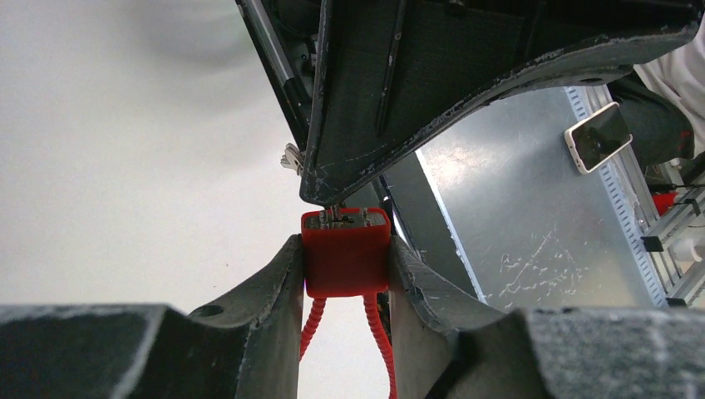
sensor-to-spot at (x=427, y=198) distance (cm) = 45.2
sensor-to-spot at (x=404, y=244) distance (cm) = 13.4
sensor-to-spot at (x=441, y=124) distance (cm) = 11.6
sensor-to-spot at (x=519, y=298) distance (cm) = 49.4
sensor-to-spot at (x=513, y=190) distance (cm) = 51.9
